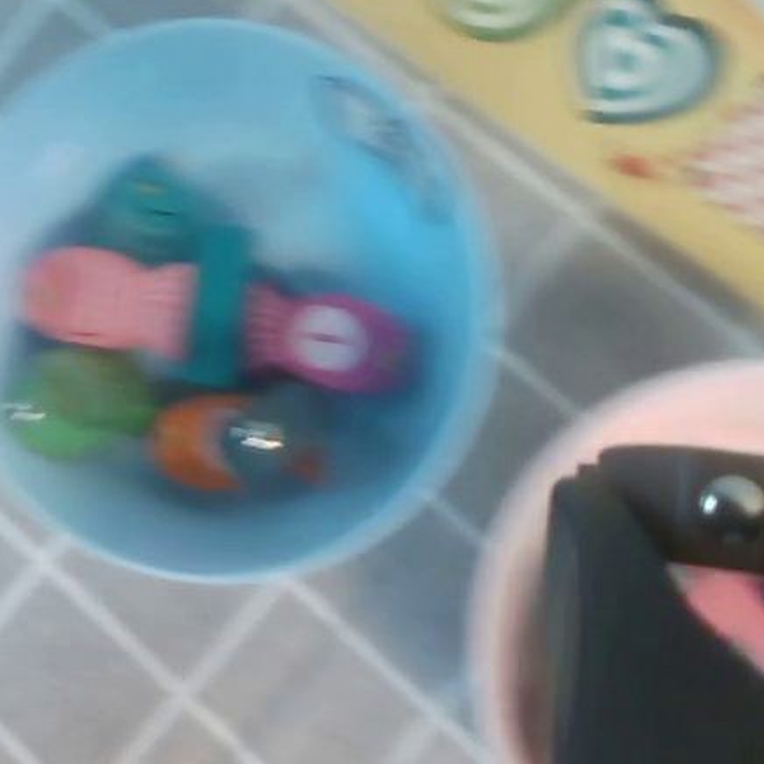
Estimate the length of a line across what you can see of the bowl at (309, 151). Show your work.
Physical size ≈ 11.6 cm
Edge pixels: (79, 539), (358, 67)
Size in the image = √((358 - 79)² + (539 - 67)²) = 548 px
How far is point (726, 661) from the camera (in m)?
0.076
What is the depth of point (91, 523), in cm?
22.9
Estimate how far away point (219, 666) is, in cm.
25.8
